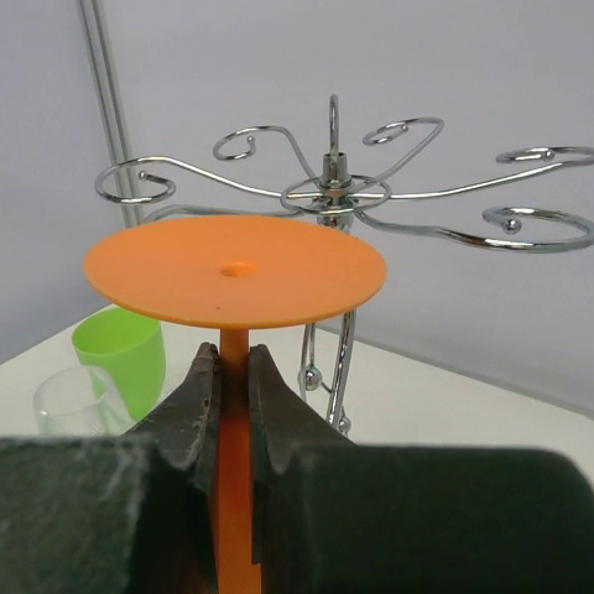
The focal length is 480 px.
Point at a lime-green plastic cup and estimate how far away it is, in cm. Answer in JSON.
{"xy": [98, 343], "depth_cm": 47.9}
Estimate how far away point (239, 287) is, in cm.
11.1
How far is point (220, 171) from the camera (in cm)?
75.2
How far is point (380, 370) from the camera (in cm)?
62.1
